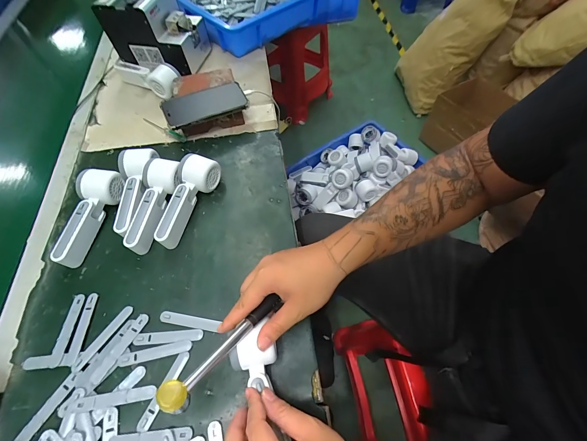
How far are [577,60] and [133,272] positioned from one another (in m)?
0.586

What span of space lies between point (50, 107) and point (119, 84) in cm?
124.3

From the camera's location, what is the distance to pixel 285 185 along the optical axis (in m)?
0.511

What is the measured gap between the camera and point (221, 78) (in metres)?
0.601

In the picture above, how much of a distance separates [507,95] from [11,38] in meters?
2.320

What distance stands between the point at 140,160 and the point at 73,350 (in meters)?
0.304

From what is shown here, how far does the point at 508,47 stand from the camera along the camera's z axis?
1436 millimetres

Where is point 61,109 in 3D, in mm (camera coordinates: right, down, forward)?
(-1255, -601, 1506)

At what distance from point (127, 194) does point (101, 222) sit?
2.81 inches

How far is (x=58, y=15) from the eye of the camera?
1.316m

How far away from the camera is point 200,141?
0.571 metres

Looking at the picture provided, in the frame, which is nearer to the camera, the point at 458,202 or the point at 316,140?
the point at 458,202

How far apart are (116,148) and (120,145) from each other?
12 mm

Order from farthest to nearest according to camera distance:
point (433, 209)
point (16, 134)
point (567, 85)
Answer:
point (16, 134)
point (433, 209)
point (567, 85)

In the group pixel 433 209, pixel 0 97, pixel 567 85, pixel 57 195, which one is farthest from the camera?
pixel 0 97

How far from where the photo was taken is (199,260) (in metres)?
0.443

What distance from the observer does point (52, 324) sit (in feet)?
1.293

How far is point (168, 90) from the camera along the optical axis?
0.610 m

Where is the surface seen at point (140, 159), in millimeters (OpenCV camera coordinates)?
(-268, -107, 487)

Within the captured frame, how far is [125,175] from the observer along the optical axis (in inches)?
19.12

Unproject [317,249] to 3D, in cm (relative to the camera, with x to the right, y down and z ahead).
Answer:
(3.0, 3.6, 33.8)

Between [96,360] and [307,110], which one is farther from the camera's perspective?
[307,110]

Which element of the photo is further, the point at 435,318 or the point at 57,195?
the point at 57,195
